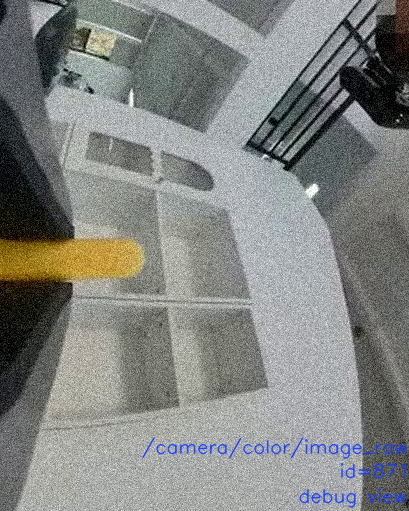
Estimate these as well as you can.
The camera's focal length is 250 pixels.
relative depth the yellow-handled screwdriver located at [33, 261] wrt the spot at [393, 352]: -138 inches.
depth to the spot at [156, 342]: 27 inches.
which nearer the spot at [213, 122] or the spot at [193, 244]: The spot at [193, 244].
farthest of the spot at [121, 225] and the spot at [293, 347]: The spot at [293, 347].
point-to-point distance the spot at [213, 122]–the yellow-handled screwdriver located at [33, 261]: 93 inches.
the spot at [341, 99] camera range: 92 inches.
